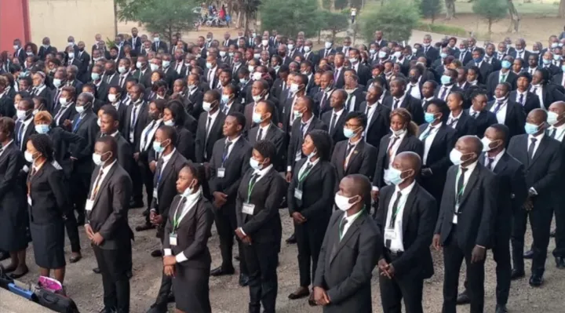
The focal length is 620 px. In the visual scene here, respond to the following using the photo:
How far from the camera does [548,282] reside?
6.87 metres

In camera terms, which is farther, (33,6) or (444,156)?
(33,6)

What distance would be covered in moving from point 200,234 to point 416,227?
1770 mm

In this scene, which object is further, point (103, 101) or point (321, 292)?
point (103, 101)

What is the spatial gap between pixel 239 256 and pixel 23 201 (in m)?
2.55

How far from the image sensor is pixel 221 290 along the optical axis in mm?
6840

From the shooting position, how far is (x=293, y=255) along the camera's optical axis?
25.6ft

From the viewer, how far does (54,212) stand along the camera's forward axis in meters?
6.33

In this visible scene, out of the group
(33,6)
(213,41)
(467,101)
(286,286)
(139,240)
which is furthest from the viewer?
(33,6)

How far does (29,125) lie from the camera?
7.88 meters

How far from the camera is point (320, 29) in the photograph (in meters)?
30.2

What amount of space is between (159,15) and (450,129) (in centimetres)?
2112

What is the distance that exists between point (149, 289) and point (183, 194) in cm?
216

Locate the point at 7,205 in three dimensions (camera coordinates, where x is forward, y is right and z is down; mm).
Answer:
(6836, -3041, 547)

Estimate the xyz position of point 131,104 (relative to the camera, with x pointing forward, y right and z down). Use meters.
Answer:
(9.25, -2.26, -0.77)

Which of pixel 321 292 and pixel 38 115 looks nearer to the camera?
pixel 321 292

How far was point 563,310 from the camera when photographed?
6.29 meters

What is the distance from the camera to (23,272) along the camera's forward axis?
726 centimetres

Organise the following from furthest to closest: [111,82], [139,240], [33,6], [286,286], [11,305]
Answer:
1. [33,6]
2. [111,82]
3. [139,240]
4. [286,286]
5. [11,305]

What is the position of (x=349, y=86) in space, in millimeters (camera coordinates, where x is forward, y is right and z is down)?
(9523, 1033, -1076)

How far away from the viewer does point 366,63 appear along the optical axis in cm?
1563

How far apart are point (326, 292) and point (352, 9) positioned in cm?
3478

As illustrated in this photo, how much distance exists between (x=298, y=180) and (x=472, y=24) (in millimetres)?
39296
